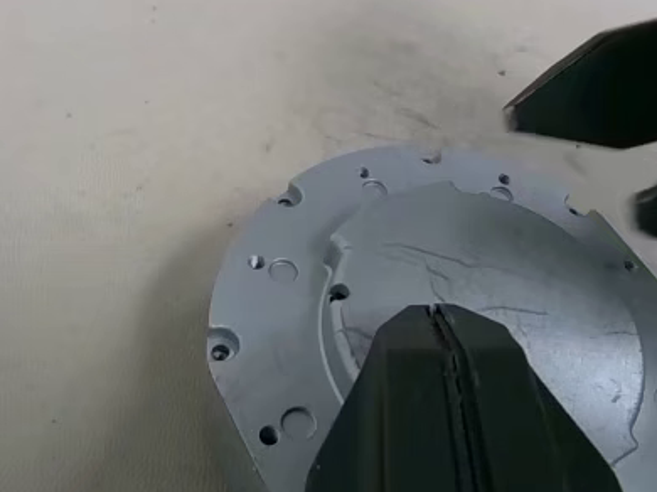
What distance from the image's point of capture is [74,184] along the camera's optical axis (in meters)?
0.155

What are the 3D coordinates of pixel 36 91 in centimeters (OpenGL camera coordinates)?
(-7.1, 3.8, -16.8)

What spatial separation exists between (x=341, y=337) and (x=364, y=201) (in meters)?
0.035

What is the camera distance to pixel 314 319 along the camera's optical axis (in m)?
0.111

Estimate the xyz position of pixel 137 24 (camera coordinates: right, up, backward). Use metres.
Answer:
(-0.053, 0.061, -0.190)

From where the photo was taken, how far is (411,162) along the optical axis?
0.466ft

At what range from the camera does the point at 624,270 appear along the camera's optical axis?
0.129 m

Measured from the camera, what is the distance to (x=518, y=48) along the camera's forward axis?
0.222m

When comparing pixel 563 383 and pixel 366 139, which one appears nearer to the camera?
pixel 563 383

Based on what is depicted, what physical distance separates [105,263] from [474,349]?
0.096 m

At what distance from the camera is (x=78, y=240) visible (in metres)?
0.146

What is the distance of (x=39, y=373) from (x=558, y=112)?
124 mm

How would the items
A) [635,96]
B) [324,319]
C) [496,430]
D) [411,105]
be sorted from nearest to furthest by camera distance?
[496,430] < [324,319] < [635,96] < [411,105]

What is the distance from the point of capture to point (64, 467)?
0.120 meters

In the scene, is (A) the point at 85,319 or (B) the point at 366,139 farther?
(B) the point at 366,139

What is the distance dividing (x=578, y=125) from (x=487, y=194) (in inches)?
1.33

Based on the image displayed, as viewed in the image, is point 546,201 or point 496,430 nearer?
point 496,430

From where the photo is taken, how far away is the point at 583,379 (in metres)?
0.112

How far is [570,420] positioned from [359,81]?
0.483ft

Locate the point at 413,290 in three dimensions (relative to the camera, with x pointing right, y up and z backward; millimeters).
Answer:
(15, -8, -117)

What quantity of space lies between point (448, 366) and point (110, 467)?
7.7cm

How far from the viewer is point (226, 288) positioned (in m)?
0.113

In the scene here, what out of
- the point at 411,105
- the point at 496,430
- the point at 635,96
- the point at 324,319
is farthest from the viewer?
the point at 411,105
